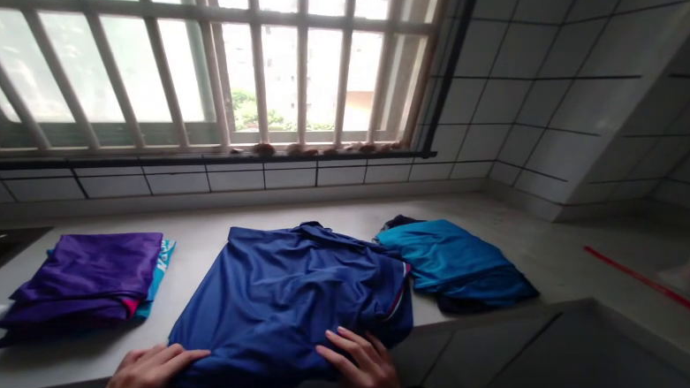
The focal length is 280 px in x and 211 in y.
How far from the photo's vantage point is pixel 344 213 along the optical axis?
0.794m

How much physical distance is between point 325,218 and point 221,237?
280 millimetres

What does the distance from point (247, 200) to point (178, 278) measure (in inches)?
14.55

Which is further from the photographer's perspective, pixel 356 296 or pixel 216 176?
pixel 216 176

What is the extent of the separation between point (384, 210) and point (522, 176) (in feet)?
1.448

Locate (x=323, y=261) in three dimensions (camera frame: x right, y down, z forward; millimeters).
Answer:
(-43, 177, 540)

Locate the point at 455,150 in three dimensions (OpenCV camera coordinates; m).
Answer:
(0.333, -0.173, 0.922)

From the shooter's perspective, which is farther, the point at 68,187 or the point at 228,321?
the point at 68,187

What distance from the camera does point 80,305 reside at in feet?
1.030

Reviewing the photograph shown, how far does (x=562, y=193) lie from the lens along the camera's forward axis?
820mm

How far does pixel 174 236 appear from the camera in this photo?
0.595m

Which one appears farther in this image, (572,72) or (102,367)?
(572,72)

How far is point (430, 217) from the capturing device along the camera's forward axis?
2.692 ft

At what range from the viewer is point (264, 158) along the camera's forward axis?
73.4 cm

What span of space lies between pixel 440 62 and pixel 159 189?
0.822m

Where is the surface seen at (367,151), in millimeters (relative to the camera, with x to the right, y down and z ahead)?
(59, -159, 824)

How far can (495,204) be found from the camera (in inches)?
36.47

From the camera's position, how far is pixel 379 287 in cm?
47.1

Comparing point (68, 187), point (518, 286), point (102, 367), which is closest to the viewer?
point (102, 367)

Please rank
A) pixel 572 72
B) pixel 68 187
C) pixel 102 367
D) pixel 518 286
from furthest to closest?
1. pixel 572 72
2. pixel 68 187
3. pixel 518 286
4. pixel 102 367

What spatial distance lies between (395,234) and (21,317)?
62.5 centimetres

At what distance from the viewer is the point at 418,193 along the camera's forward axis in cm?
96.3

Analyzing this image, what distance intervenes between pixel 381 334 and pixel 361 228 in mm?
360
